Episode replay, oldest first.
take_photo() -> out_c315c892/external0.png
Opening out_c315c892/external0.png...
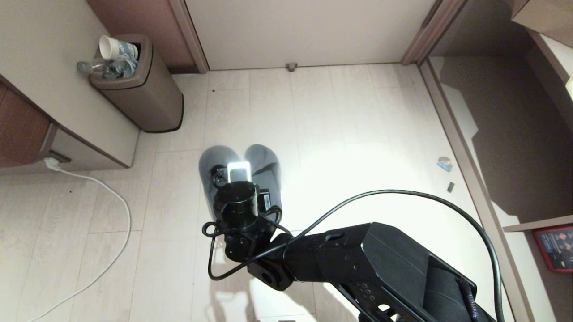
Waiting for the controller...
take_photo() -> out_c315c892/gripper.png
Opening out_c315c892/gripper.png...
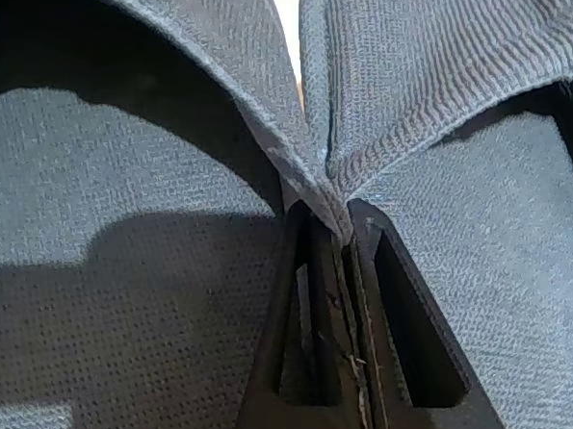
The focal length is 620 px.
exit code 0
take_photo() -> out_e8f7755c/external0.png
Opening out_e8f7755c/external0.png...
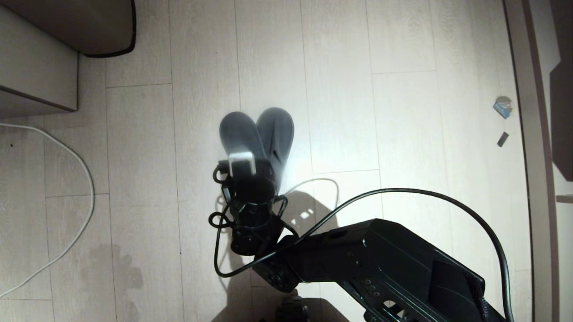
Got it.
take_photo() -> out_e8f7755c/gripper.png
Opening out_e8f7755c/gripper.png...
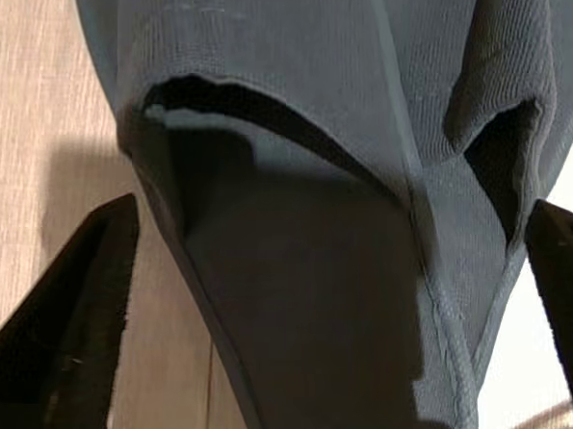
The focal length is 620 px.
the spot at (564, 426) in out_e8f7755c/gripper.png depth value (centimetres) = 23.5
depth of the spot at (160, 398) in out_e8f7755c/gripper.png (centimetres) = 23.6
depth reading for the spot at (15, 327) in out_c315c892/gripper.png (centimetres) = 11.4
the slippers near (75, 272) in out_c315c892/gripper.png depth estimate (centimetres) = 12.0
